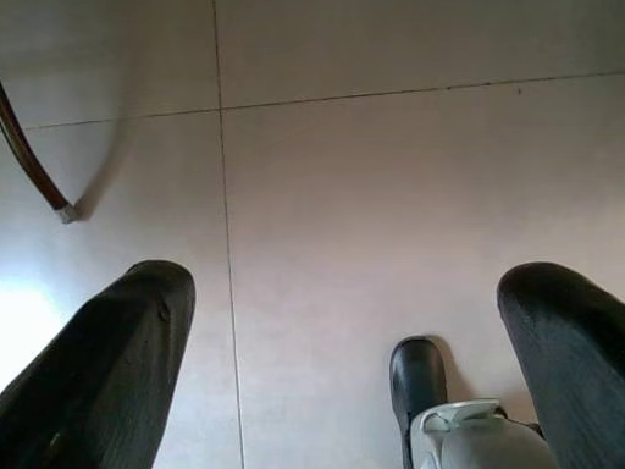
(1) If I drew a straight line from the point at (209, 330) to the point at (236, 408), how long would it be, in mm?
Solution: 108
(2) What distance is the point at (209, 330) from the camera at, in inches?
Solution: 25.3
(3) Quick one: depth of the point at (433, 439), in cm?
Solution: 35.6
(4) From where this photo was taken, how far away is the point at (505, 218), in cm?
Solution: 61.3
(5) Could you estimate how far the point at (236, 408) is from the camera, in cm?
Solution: 64.0
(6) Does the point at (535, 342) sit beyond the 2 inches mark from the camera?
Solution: Yes.
